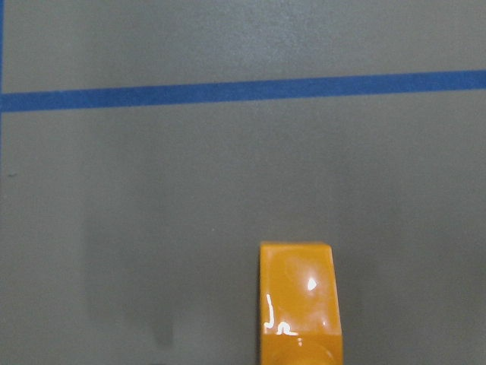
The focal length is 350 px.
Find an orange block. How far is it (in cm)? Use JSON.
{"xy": [301, 332], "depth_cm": 13.4}
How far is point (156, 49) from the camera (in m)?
0.182
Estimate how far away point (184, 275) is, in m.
0.173
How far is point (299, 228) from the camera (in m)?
0.173
